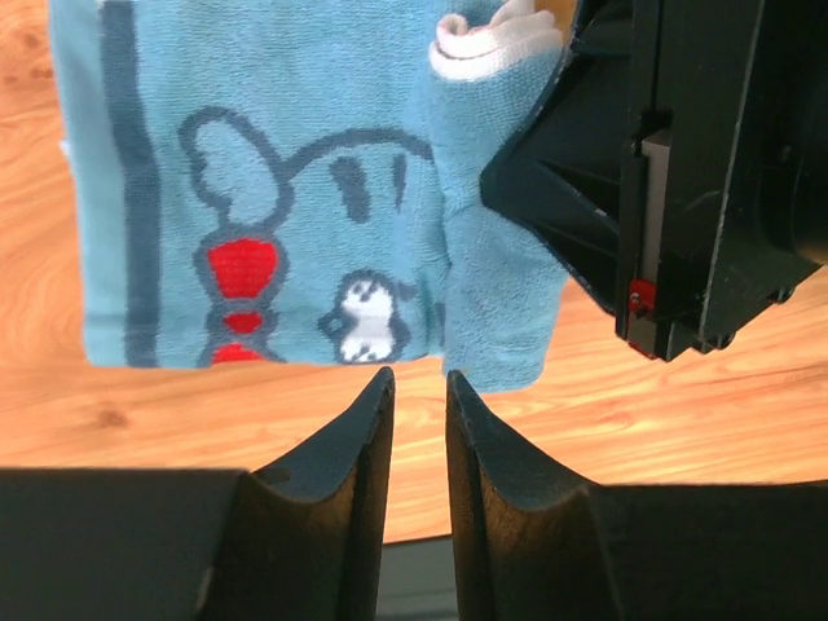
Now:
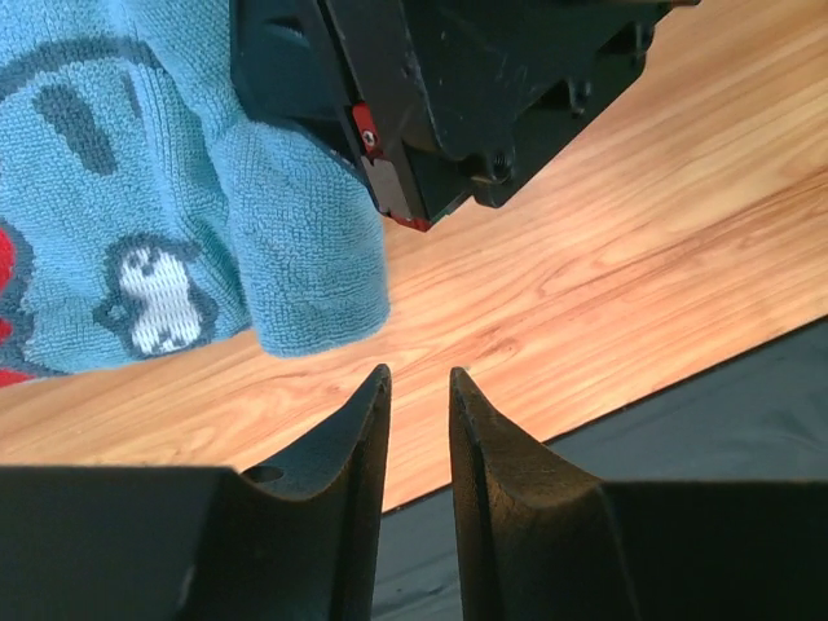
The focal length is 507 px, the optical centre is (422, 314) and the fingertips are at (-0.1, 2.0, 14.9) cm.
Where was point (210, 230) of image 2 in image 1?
[424, 279]
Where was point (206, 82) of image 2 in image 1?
[464, 176]
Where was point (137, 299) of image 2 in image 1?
[352, 317]
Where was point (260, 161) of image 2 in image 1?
[488, 239]
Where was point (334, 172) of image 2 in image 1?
[545, 263]
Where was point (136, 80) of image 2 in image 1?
[410, 165]
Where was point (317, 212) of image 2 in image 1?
[525, 290]
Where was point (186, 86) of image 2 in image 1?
[448, 177]
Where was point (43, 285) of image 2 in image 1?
[289, 292]
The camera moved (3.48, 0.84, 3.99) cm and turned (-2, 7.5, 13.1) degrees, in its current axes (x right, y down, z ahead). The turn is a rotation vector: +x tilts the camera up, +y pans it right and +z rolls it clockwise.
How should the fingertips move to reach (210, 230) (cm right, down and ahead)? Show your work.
Match in image 1: (424, 279)
Lens distortion: small
Corrected for the turn = (424, 279) rotated by (2, -7.5, -13.1) degrees = (348, 269)
Disparity in x = 348 - 210 = 138 px
Pixels from centre = 348 - 422 = -74 px
Depth = (focal length · move right - pixels from centre · move ahead) / disparity = (507 · 3.48 - (-74) · 3.99) / 138 = (1764.36 - (-295.26)) / 138 = 2059.62 / 138 = 14.9 cm
Right of the camera = (x - centre x) · depth / focal length = (210 - 422) · 14.9 / 507 = -6.2 cm
Down from the camera = (y - centre y) · depth / focal length = (230 - 314) · 14.9 / 507 = -2.5 cm
Offset = (right, down, depth) - fingertips = (-6.2, -2.5, 14.9) - (-0.1, 2.0, 14.9) = (-6.1, -4.5, 0.0) cm
Would the fingertips close on that exact spot? no
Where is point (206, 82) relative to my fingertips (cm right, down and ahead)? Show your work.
Match in image 1: (464, 176)
Lens distortion: small
Corrected for the turn = (464, 176) rotated by (2, -7.5, -13.1) degrees = (363, 158)
Disparity in x = 363 - 206 = 157 px
Pixels from centre = 363 - 422 = -59 px
Depth = (focal length · move right - pixels from centre · move ahead) / disparity = (507 · 3.48 - (-59) · 3.99) / 157 = (1764.36 - (-235.41)) / 157 = 1999.77 / 157 = 12.7 cm
Right of the camera = (x - centre x) · depth / focal length = (206 - 422) · 12.7 / 507 = -5.4 cm
Down from the camera = (y - centre y) · depth / focal length = (82 - 314) · 12.7 / 507 = -5.8 cm
Offset = (right, down, depth) - fingertips = (-5.4, -5.8, 12.7) - (-0.1, 2.0, 14.9) = (-5.3, -7.8, -2.2) cm
Would the fingertips close on that exact spot? no
